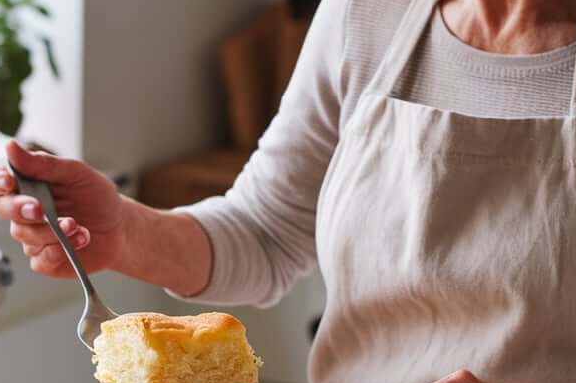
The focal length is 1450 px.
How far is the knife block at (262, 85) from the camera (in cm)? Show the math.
Edges: (288, 8), (232, 142)
Actual span ≈ 32.2 cm
Apparent span = √((288 − 232)² + (142 − 8)²) = 145 px
Distance = focal length × actual span / apparent span = 1450 × 32.2 / 145 = 322.0 cm
